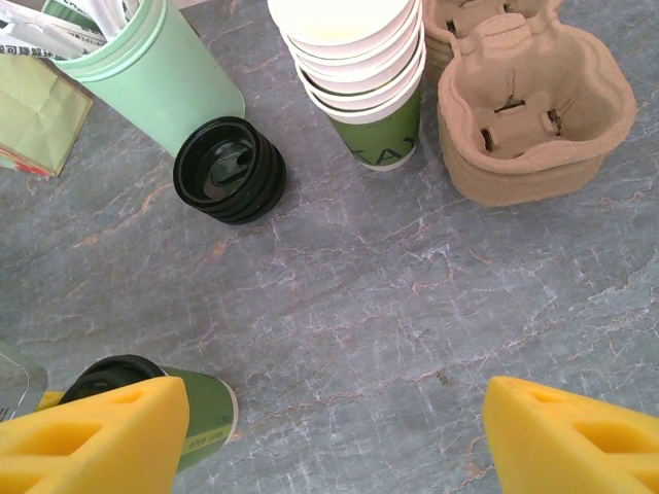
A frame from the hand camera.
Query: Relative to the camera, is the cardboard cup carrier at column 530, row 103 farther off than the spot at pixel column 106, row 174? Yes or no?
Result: No
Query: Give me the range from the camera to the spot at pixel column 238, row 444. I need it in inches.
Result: 13 in
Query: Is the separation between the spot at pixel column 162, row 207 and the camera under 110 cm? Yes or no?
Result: Yes
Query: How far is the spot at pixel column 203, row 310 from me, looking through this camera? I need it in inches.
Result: 15 in
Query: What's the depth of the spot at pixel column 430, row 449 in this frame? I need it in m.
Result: 0.29 m
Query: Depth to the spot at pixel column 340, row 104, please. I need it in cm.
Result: 26 cm
